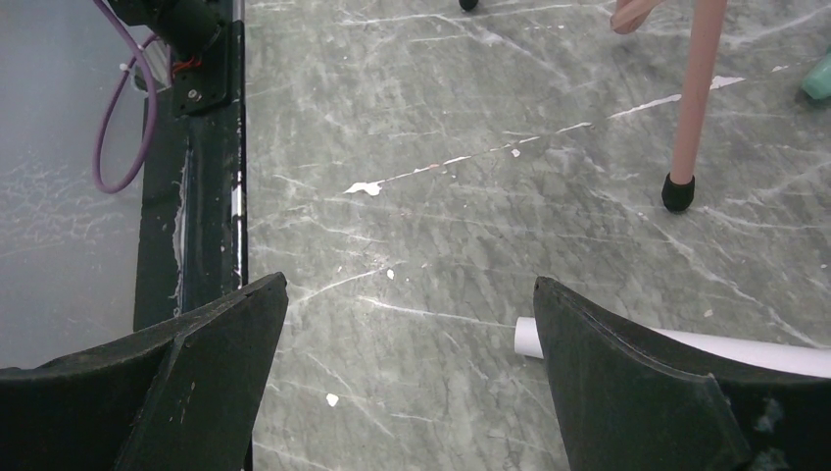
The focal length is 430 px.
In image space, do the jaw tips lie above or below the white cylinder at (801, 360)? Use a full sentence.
The jaw tips appear above the white cylinder at (801, 360) in the frame.
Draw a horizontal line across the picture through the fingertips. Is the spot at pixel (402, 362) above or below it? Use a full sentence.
The spot at pixel (402, 362) appears below the fingertips in the picture.
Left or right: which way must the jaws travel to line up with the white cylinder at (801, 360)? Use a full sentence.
Compared with the jaws, the white cylinder at (801, 360) is off to the right.
